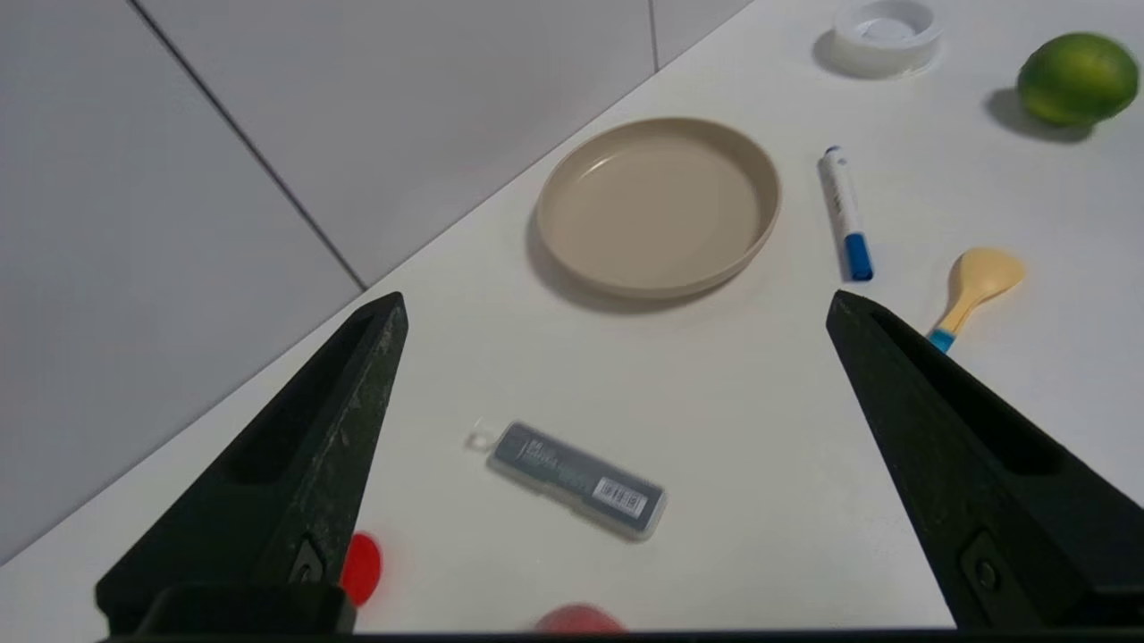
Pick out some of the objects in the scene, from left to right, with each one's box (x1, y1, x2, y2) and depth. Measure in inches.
- red round object: [341, 532, 383, 607], 15.1 in
- gray rectangular box: [488, 422, 666, 540], 14.8 in
- beige round plate: [537, 118, 780, 298], 20.9 in
- blue white marker: [823, 146, 873, 281], 18.7 in
- wooden spoon: [930, 247, 1025, 352], 16.6 in
- green fruit: [1017, 33, 1140, 126], 18.0 in

